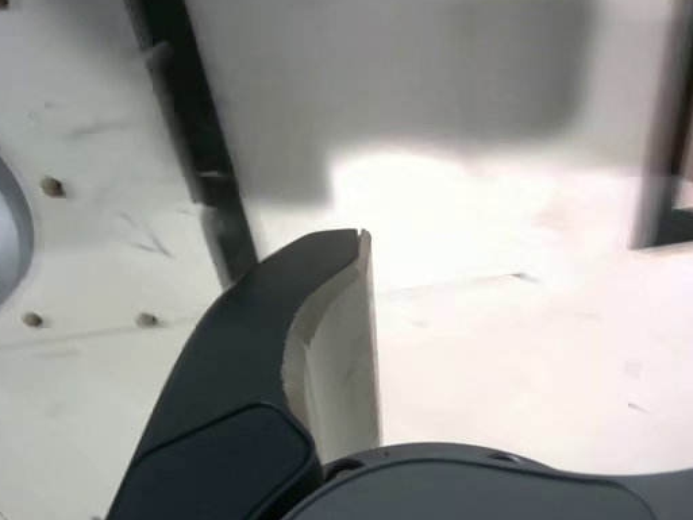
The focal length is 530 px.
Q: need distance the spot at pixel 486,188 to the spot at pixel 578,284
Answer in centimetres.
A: ~7 centimeters
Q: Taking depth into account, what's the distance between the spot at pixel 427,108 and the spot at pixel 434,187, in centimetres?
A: Around 3 centimeters, point to point.
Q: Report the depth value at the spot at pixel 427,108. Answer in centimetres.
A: I'd estimate 21 centimeters.
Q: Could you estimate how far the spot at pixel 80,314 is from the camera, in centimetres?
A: Its depth is about 25 centimeters.
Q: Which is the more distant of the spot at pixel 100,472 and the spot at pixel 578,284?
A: The spot at pixel 100,472 is deeper.
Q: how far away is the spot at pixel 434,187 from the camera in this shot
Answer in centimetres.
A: Roughly 23 centimeters.
